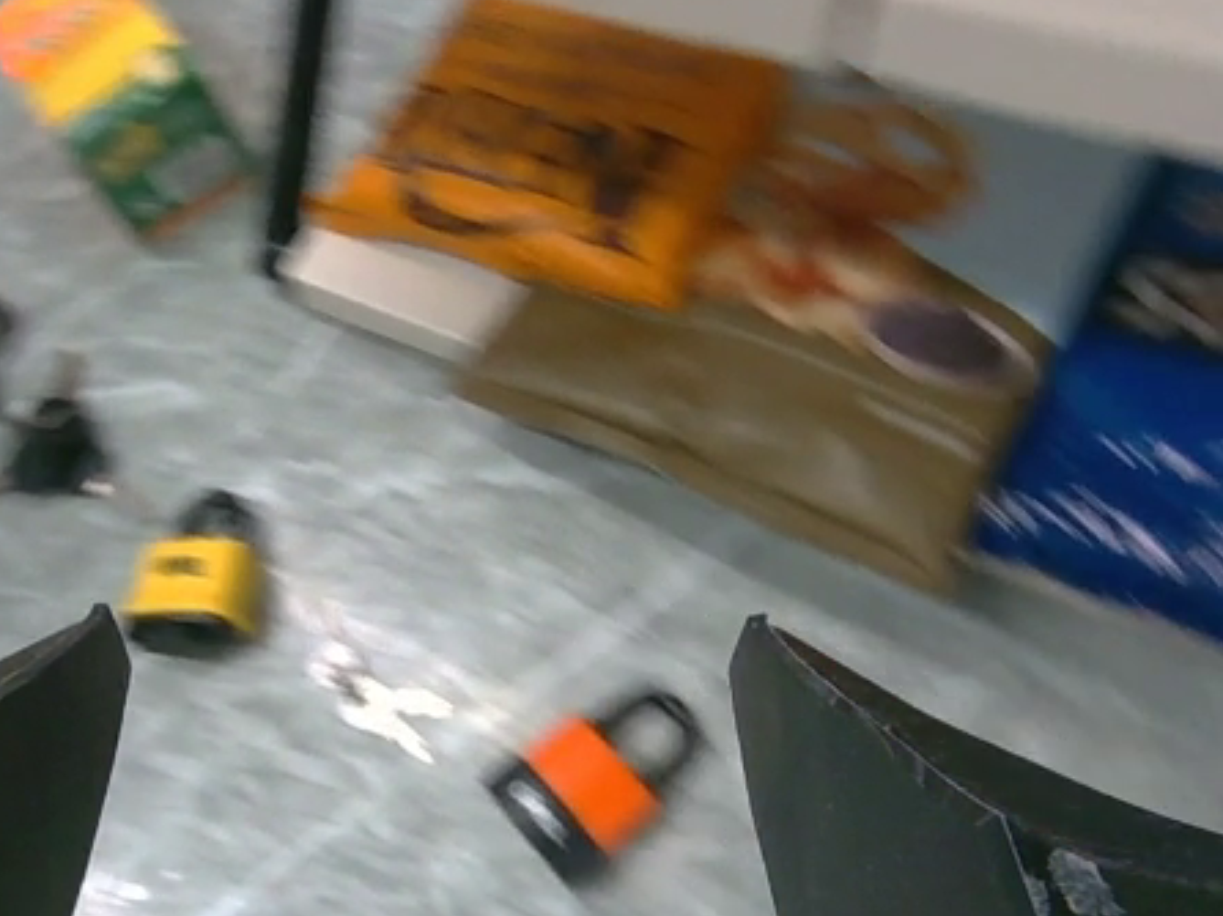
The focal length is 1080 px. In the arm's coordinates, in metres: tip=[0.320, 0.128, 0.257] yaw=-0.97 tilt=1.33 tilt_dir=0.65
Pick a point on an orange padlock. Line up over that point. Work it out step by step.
Orange padlock: pixel (571, 793)
Where the gripper would land: (616, 880)
Offset right in the image ~ -0.011 m
Offset up in the image ~ 0.025 m
Image right, in the arm's axes = (cos(yaw), sin(yaw)) = (cos(-0.97), sin(-0.97)) = (0.565, -0.825)
Image up, in the arm's axes = (-sin(yaw), cos(yaw)) = (0.825, 0.565)
Move = offset right * image right + offset up * image up = -0.011 * (0.565, -0.825) + 0.025 * (0.825, 0.565) = (0.014, 0.023) m
Target = tip + move = (0.320, 0.128) + (0.014, 0.023) = (0.334, 0.151) m
Distance to move = sqrt(0.014**2 + 0.023**2) = 0.027 m
Lined up before moving (within 0.02 m)? 0.027 >= 0.02, so no
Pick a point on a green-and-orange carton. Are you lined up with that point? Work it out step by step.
Green-and-orange carton: pixel (102, 69)
Where the gripper would land: (616, 880)
Offset right in the image ~ -0.206 m
Offset up in the image ~ 0.351 m
Image right, in the arm's axes = (cos(yaw), sin(yaw)) = (cos(-0.97), sin(-0.97)) = (0.565, -0.825)
Image up, in the arm's axes = (-sin(yaw), cos(yaw)) = (0.825, 0.565)
Move = offset right * image right + offset up * image up = -0.206 * (0.565, -0.825) + 0.351 * (0.825, 0.565) = (0.173, 0.368) m
Target = tip + move = (0.320, 0.128) + (0.173, 0.368) = (0.493, 0.496) m
Distance to move = sqrt(0.173**2 + 0.368**2) = 0.407 m
Lined up (within 0.02 m)? 0.407 >= 0.02, so no
